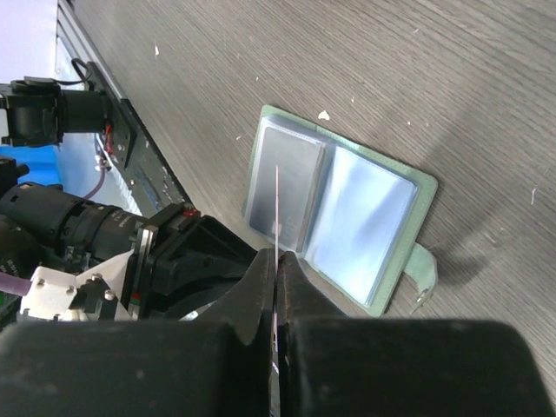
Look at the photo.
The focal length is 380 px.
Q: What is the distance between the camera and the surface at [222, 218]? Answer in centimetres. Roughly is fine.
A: The surface at [222, 218] sits about 39 centimetres away.
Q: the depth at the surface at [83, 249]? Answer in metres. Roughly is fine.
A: Its depth is about 0.25 metres.
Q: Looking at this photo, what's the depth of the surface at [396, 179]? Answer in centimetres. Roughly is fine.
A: Close to 23 centimetres.
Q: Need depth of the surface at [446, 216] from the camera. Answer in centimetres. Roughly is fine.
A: Close to 21 centimetres.
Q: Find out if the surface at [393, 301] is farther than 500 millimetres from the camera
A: no
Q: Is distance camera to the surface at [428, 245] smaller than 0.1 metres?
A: no
